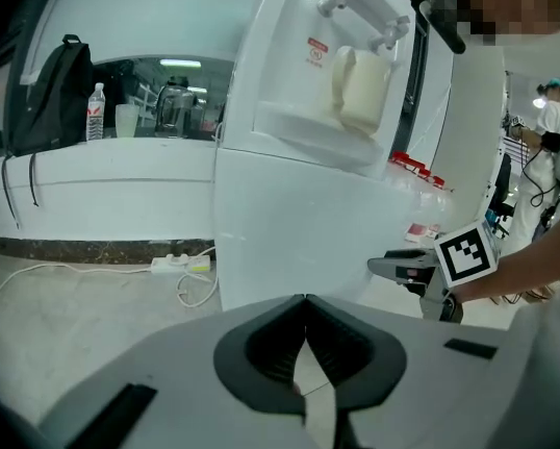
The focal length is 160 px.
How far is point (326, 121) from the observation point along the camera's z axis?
0.149m

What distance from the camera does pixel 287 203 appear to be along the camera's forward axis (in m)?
0.208

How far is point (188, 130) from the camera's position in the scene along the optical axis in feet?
1.603

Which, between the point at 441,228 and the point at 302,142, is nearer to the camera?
the point at 302,142

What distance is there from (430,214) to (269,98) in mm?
904

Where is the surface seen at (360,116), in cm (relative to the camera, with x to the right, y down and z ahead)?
(8.6, -12.1, 13.7)

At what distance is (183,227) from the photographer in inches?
18.14

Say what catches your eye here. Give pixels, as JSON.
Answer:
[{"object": "dispenser", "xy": [311, 105]}]

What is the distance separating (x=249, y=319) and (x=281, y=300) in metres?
0.028

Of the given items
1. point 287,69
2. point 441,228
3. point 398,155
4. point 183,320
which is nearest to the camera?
point 287,69

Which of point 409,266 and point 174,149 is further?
point 174,149

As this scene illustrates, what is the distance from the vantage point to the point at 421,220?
0.574 m

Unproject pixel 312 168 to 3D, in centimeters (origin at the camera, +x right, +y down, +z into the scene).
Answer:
(4.3, -7.5, 19.8)

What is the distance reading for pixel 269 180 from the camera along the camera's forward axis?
0.622 feet

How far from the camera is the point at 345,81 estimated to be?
12.1 cm

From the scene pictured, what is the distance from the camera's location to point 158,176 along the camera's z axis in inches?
14.68

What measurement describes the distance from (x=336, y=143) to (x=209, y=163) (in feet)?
1.173

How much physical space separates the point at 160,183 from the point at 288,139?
40.2 cm
